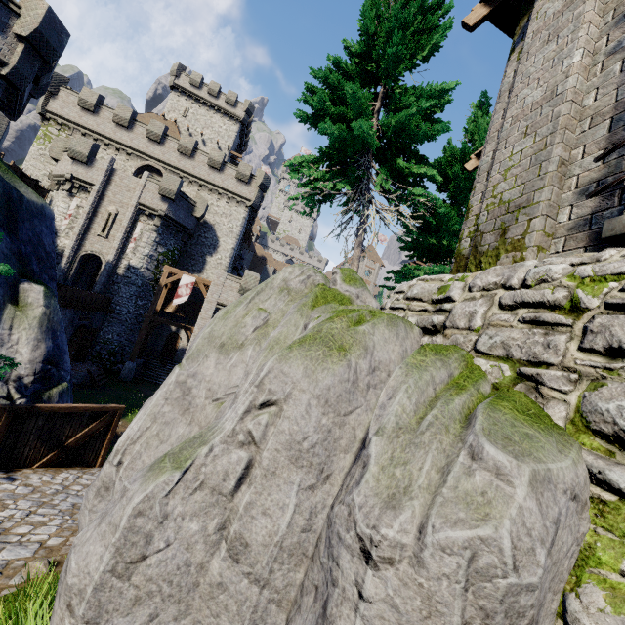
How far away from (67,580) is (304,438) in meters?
1.79

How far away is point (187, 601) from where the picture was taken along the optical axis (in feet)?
6.93

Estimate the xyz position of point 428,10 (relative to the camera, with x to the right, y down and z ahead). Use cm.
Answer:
(370, -966, 998)

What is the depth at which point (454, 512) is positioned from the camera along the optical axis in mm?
1560

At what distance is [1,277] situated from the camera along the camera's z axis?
464 inches

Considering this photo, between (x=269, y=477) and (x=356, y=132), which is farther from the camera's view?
(x=356, y=132)

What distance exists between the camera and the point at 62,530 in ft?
17.5

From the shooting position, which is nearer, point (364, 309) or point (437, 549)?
point (437, 549)

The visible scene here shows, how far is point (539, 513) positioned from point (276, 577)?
168cm

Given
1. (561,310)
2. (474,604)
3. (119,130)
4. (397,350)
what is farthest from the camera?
(119,130)

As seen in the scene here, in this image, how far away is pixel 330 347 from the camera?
3010mm

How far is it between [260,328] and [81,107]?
3594cm

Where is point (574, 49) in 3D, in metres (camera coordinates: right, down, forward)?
(3.22, -3.23, 3.84)

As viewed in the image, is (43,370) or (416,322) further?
(43,370)

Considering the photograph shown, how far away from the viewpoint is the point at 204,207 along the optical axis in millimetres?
29922

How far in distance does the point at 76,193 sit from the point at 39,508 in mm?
27545

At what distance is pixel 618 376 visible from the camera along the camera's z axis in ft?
6.87

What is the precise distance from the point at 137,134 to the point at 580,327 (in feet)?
126

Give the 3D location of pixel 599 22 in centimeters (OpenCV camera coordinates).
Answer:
(356, -359, 388)

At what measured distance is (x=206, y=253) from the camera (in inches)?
1275

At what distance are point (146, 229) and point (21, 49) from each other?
47.6 feet

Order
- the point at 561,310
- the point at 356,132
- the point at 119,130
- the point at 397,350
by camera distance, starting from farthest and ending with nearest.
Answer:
the point at 119,130, the point at 356,132, the point at 397,350, the point at 561,310

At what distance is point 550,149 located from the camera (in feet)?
12.0
